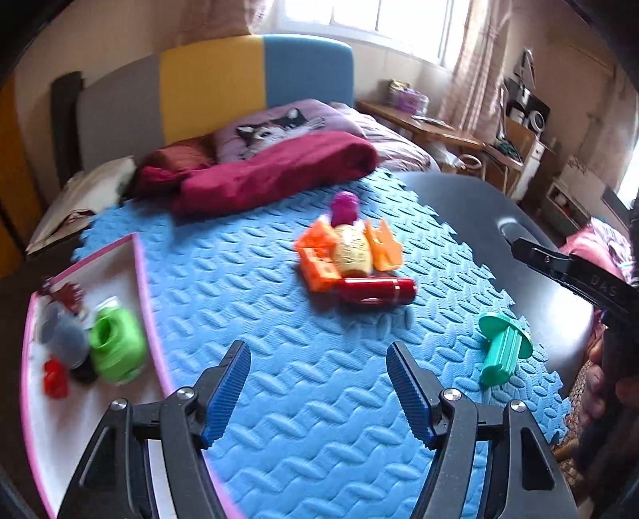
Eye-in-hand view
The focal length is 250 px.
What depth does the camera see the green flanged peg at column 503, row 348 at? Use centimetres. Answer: Depth: 16.5 cm.
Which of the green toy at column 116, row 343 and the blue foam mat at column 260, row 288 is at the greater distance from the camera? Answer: the blue foam mat
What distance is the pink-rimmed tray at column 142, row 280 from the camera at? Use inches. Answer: Maybe 7.2 in.
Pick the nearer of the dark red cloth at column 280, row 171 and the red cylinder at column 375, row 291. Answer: The red cylinder is closer to the camera.
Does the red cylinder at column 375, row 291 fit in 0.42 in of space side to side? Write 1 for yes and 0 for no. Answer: 0
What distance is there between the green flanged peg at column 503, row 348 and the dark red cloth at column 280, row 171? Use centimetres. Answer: The distance is about 32.9 cm.
